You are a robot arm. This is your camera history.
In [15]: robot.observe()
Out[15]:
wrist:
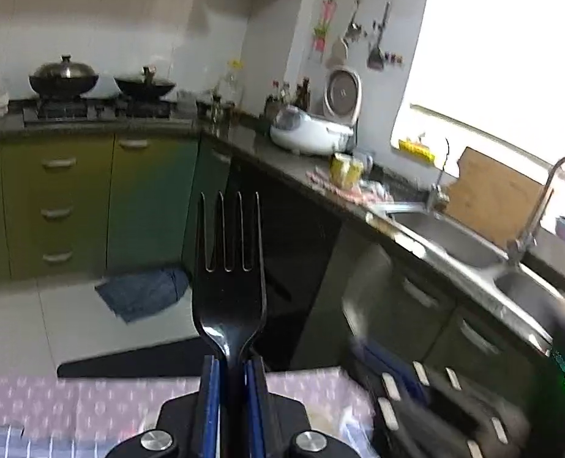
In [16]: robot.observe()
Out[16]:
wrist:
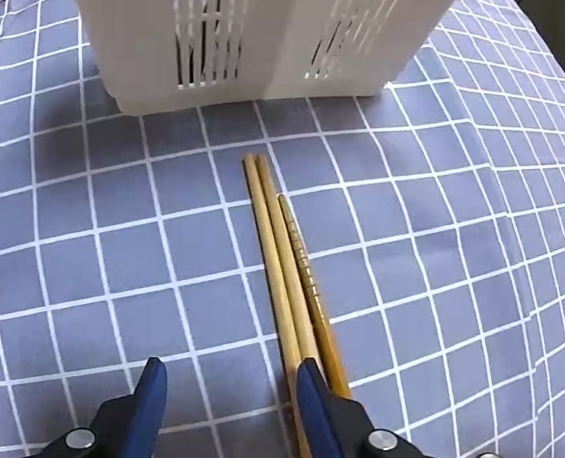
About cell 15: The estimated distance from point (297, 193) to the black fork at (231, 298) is 1.1 meters.
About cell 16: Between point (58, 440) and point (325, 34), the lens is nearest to point (58, 440).
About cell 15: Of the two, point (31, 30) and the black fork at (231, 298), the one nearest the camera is the black fork at (231, 298).
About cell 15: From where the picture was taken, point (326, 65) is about 1.8 meters away.
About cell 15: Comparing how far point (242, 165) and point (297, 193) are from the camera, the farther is point (242, 165).
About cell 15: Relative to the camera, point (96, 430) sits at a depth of 0.3 meters.
